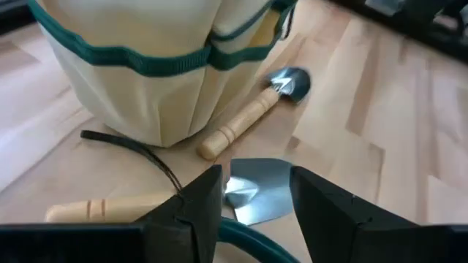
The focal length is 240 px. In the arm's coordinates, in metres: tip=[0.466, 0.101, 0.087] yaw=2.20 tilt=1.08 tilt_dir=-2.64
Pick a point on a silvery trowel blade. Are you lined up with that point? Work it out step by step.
Silvery trowel blade: pixel (254, 199)
Going straight down, the gripper lands at: (232, 217)
Gap right in the image ≈ 0.019 m
Gap up in the image ≈ 0.022 m
Image right, in the arm's axes = (cos(yaw), sin(yaw)) = (cos(2.20), sin(2.20)) = (-0.589, 0.808)
Image up, in the arm's axes = (-sin(yaw), cos(yaw)) = (-0.808, -0.589)
Move = gap right × image right + gap up × image up = 0.019 × (-0.589, 0.808) + 0.022 × (-0.808, -0.589) = (-0.029, 0.002) m
New position = tip + move = (0.466, 0.101) + (-0.029, 0.002) = (0.437, 0.103) m
Length of the move = √((-0.029)² + 0.002²) = 0.029 m
Lined up (within 0.02 m)? 0.029 ≥ 0.02, so no
